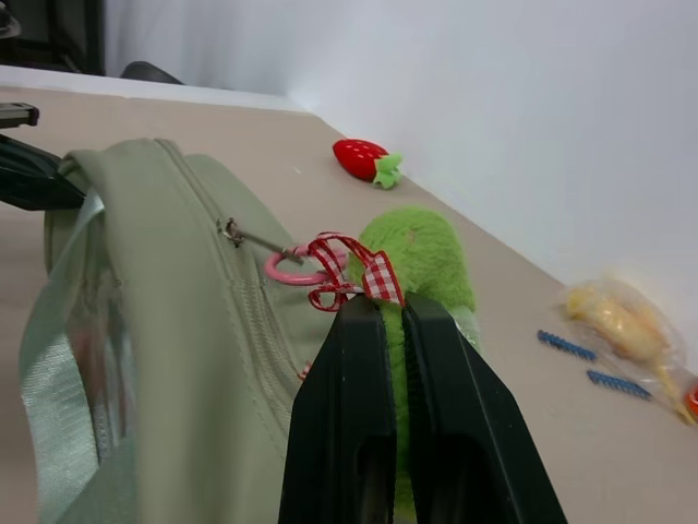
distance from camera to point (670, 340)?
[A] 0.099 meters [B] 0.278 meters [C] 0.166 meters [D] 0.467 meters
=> [D] 0.467 meters
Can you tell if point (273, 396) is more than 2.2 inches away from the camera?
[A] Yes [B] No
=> [A] Yes
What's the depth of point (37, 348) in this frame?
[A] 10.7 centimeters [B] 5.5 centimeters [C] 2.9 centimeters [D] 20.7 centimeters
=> [D] 20.7 centimeters
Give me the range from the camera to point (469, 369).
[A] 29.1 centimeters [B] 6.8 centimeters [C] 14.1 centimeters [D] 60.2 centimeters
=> [B] 6.8 centimeters
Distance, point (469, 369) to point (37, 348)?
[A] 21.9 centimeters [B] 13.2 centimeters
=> [A] 21.9 centimeters
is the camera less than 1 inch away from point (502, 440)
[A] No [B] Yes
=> [A] No
